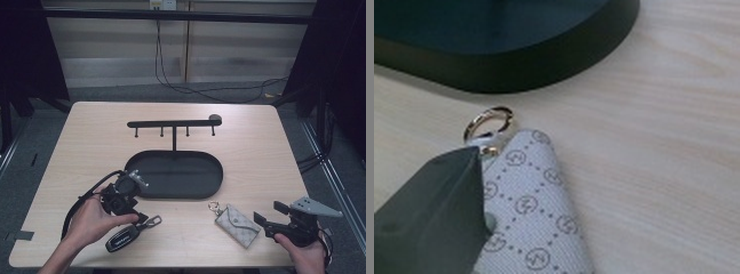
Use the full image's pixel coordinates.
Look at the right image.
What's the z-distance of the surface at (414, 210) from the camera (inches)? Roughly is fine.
3 inches
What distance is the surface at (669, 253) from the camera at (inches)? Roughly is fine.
7 inches
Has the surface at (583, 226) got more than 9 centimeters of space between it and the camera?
yes
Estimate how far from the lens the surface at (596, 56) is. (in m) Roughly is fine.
0.25 meters
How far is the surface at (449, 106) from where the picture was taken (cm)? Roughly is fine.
26 centimeters
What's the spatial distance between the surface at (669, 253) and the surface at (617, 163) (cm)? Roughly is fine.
5 centimeters
